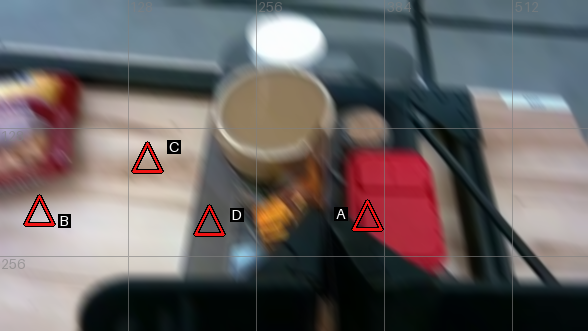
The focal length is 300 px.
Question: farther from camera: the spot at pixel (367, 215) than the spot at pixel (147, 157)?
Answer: No.

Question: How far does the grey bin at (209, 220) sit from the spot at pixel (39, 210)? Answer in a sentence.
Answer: The distance is about 137 mm.

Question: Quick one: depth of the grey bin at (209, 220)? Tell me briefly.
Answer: About 236 mm from the camera.

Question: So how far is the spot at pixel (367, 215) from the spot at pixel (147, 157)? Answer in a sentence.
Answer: They're about 202 mm apart.

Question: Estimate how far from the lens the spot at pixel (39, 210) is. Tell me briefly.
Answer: Roughly 236 mm from the viewpoint.

